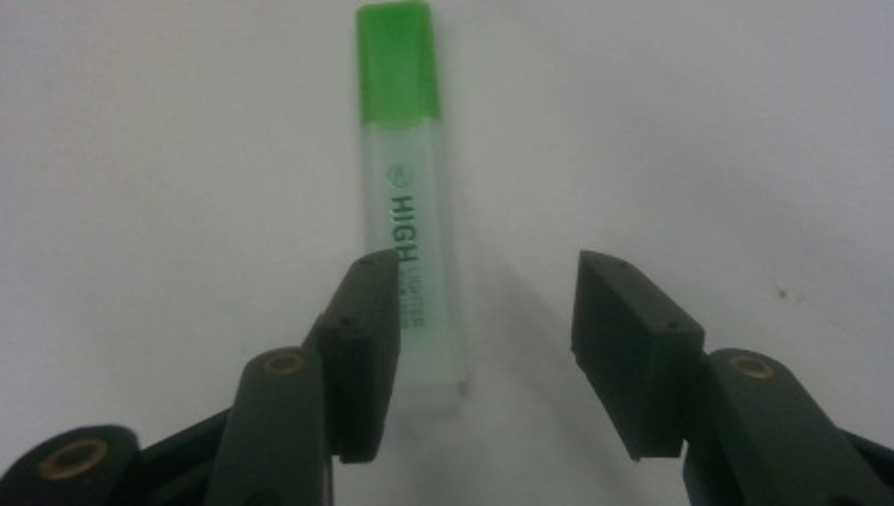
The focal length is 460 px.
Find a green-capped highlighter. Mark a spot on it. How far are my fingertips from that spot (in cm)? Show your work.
Where the fingertips would meet: at (482, 279), depth ≈ 11.2 cm
Green-capped highlighter: at (395, 41), depth ≈ 14.0 cm
Forward = object depth - fingertip depth = 14.0 - 11.2 = 2.8 cm
Right of the fingertips ≈ -2.4 cm
Down from the fingertips ≈ -7.1 cm
Distance = sqrt(forward^2 + right^2 + down^2) = sqrt(2.8^2 + (-2.4)^2 + (-7.1)^2) = 8.0 cm
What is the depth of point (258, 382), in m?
0.063
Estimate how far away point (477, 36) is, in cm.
15.2
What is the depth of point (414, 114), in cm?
13.7
